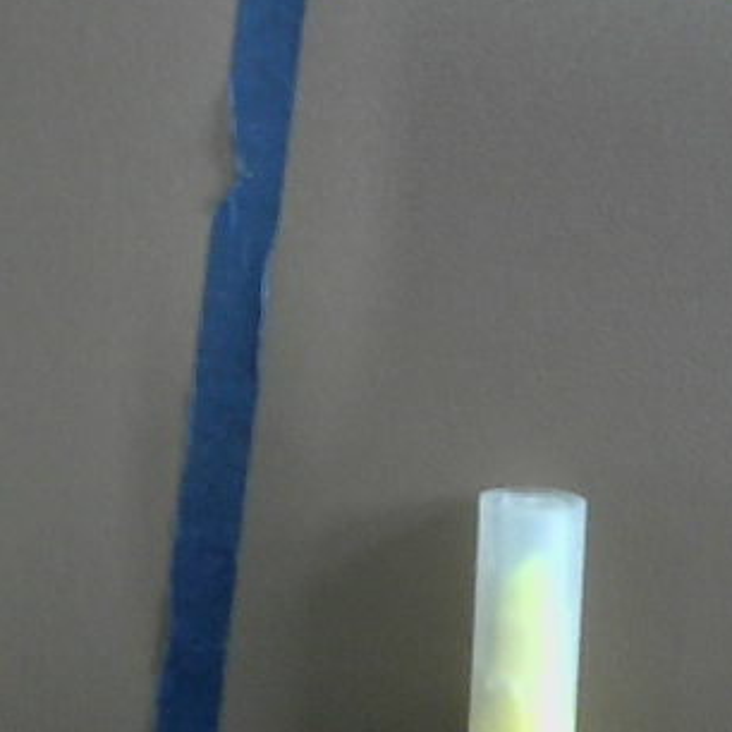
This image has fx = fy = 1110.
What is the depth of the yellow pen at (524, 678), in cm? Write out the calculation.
True size ≈ 1.5 cm
Edges: (471, 676), (576, 681)
Size in pixels = √((576 - 471)² + (681 - 676)²) = 105 px
Distance from the camera = focal length · true size / size in pixels = 1110 · 1.5 / 105 = 15.9 cm
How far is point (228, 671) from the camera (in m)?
0.168
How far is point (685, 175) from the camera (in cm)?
16.8
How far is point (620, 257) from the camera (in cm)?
16.8
